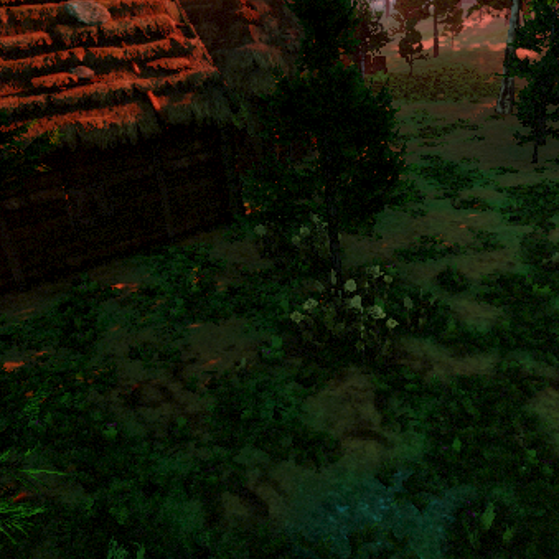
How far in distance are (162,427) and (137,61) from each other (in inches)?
379

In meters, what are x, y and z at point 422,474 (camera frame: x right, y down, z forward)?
(1.91, 2.57, 7.07)

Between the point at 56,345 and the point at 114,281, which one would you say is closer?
the point at 56,345

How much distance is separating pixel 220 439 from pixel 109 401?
2.18 meters

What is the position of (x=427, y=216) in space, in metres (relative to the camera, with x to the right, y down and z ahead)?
(4.39, -1.87, 15.53)

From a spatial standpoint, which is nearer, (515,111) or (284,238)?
(284,238)

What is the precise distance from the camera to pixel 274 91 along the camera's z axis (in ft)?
32.3

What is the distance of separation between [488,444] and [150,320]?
23.4 feet

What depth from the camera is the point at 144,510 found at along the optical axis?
6.69m

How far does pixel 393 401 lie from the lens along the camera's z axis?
8392 millimetres

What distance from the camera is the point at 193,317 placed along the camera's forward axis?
37.4 feet

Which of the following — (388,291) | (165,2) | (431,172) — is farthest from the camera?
(431,172)

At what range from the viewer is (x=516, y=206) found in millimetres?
15249

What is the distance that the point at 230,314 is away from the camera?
11.4 m

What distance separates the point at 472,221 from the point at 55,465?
40.1 ft

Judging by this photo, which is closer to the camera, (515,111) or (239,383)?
(239,383)

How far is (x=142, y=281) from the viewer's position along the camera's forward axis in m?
12.8

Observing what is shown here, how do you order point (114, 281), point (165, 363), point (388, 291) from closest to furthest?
point (165, 363) → point (388, 291) → point (114, 281)

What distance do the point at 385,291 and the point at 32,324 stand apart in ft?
24.3

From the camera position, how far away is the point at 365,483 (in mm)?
7013

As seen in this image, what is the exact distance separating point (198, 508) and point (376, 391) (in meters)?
3.34

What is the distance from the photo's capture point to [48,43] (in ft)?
41.4

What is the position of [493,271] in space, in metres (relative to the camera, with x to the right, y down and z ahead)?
(4.96, -0.21, 12.18)
